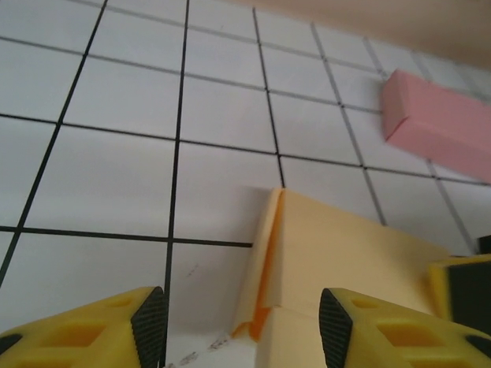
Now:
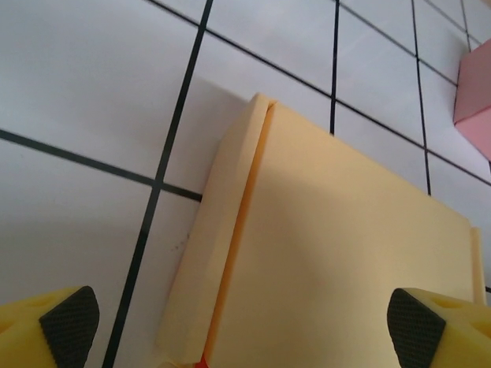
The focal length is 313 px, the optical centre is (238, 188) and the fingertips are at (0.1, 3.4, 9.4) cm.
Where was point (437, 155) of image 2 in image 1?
[376, 168]
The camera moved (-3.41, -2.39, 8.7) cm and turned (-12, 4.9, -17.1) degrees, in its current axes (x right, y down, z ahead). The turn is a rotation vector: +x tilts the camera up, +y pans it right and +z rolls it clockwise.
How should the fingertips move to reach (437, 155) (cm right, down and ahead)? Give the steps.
In image 1: (376, 168)
Lens distortion: small
With the camera's turn undone = (376, 168) rotated by (12, -4.9, 17.1) degrees = (357, 141)
Disparity in x = 357 − 437 = -80 px
Pixels from centre = 357 − 238 = 119 px
Depth = (focal length × move right − pixels from centre × move ahead) / disparity = (313 × (-3.41) − 119 × 8.7) / (-80) = (-1067.33 − 1035.3) / (-80) = -2102.63 / (-80) = 26.3 cm
Right of the camera ≈ 17.0 cm
Down from the camera ≈ -2.8 cm
Offset = (right, down, depth) − fingertips = (17.0, -2.8, 26.3) − (0.1, 3.4, 9.4) = (16.9, -6.2, 16.9) cm
Between the fingers? no
